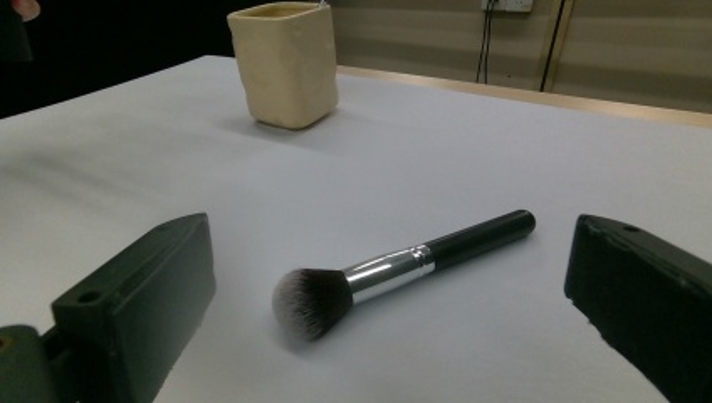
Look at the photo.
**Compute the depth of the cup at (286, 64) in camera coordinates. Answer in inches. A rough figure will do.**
13

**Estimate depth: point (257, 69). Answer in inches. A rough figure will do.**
14

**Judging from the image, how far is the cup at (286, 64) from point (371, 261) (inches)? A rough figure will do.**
9

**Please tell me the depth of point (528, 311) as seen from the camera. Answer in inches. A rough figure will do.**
7

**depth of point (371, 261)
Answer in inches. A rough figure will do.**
8

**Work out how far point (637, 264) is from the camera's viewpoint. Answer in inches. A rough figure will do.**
3

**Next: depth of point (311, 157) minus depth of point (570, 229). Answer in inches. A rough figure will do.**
4

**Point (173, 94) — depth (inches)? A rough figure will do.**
20

